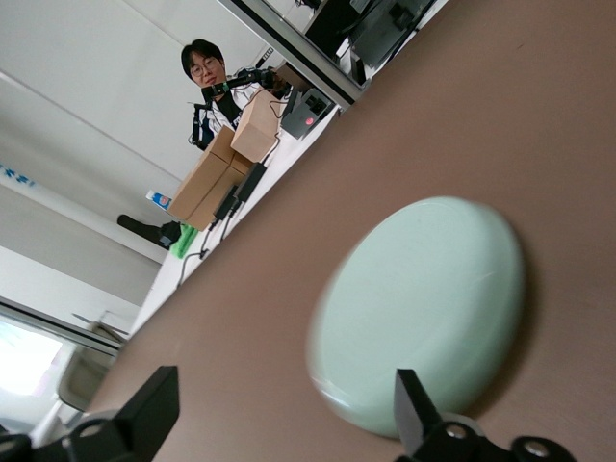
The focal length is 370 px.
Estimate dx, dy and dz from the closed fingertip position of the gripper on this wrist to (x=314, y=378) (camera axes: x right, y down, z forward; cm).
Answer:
(1.3, 5.6, 14.2)

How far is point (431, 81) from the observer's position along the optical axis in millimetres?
444

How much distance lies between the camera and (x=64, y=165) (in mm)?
2566

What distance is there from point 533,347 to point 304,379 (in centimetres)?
20.4

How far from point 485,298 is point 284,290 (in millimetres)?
293

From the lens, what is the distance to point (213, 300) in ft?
2.289

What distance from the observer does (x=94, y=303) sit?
2578 mm

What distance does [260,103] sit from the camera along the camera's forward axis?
1.169 m

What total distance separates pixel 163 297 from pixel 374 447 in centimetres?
105.0

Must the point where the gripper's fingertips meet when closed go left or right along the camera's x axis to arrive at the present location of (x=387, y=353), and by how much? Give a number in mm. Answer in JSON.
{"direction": "right", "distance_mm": 61}

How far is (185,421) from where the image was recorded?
512 mm

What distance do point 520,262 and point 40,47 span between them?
2840mm

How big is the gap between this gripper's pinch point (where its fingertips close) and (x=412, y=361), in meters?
0.096

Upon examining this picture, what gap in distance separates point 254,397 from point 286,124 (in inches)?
23.80

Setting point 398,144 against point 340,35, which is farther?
point 340,35

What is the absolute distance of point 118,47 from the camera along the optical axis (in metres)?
2.210

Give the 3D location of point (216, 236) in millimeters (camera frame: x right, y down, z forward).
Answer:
(-258, 3, 1014)

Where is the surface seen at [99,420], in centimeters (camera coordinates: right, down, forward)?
(-6.2, 5.5, 10.9)

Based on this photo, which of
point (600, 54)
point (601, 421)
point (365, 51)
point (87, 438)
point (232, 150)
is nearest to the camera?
point (87, 438)

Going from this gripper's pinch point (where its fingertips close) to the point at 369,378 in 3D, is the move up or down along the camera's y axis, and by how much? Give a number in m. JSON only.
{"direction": "down", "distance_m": 0.034}

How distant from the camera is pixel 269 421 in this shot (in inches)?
13.75

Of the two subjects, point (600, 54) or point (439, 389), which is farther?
point (600, 54)

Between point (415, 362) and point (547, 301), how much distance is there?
0.263 ft

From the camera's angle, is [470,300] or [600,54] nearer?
[470,300]

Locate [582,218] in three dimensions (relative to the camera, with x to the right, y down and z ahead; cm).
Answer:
(15.3, -0.9, 20.8)

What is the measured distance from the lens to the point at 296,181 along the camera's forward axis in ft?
2.162

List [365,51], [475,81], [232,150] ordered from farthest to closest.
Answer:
[232,150] → [365,51] → [475,81]
